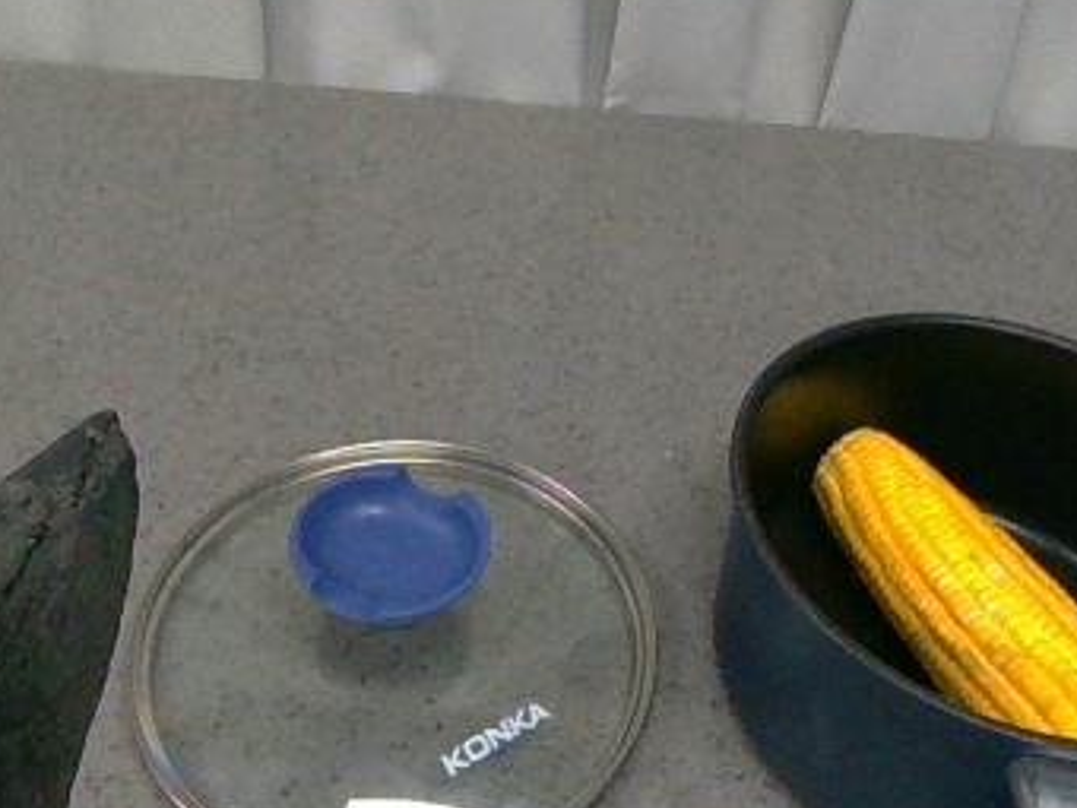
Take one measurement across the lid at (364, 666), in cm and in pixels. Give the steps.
True size ≈ 16.6 cm
Opposite edges: (134, 666), (654, 666)
Size in the image = 654 - 134 = 520 px
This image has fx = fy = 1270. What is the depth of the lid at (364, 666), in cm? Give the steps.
Depth = focal length × true size / size in the image = 1270 × 16.6 / 520 = 40.5 cm
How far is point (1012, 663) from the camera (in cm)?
35.3
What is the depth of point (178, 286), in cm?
56.9
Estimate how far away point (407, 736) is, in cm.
38.6
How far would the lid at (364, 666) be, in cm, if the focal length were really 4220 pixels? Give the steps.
Depth = focal length × true size / size in the image = 4220 × 16.6 / 520 = 134.7 cm
